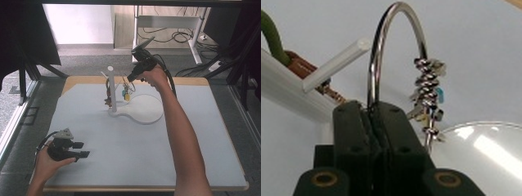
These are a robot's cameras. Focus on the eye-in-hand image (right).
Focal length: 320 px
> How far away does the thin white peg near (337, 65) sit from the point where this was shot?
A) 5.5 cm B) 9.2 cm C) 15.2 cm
C)
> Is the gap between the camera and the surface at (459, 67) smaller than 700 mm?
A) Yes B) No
A)
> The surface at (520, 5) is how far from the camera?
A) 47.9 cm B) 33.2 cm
B)
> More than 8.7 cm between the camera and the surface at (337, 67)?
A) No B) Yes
B)
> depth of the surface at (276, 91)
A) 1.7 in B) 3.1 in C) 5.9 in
C)
